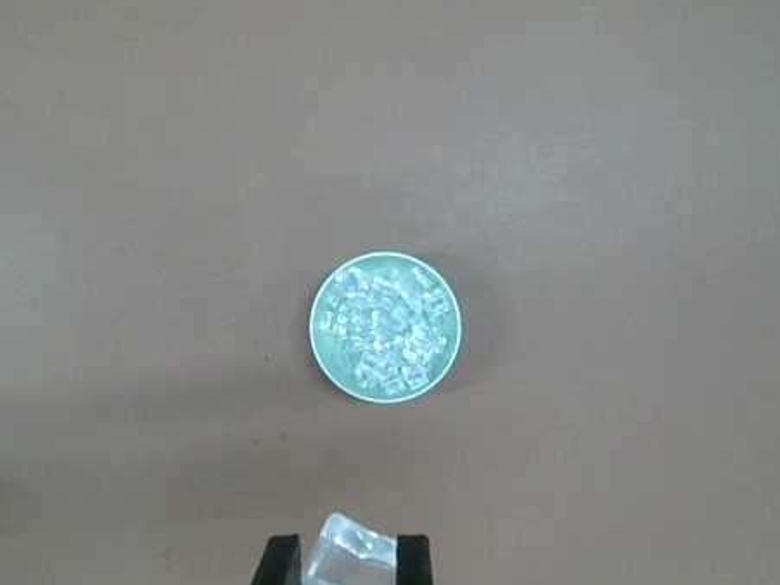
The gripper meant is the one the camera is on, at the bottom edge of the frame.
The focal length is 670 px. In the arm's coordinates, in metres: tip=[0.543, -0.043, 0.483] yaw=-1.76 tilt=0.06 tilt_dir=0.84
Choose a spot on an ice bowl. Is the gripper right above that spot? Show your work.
Ice bowl: at (386, 326)
Going straight down, the gripper lands at: (352, 551)
Error right in the image: about -0.012 m (measured in the arm's xy plane; from this camera angle, the point appears right of the landing spot)
Error up in the image: about 0.023 m
Image right, in the arm's axes = (cos(yaw), sin(yaw)) = (cos(-1.76), sin(-1.76)) = (-0.188, -0.982)
Image up, in the arm's axes = (-sin(yaw), cos(yaw)) = (0.982, -0.188)
Move = error right * image right + error up * image up = -0.012 * (-0.188, -0.982) + 0.023 * (0.982, -0.188) = (0.025, 0.007) m
Target = tip + move = (0.543, -0.043) + (0.025, 0.007) = (0.568, -0.036) m
Distance to move = sqrt(0.025^2 + 0.007^2) = 0.026 m
Lined up (within 0.02 m)? 0.026 >= 0.02, so no
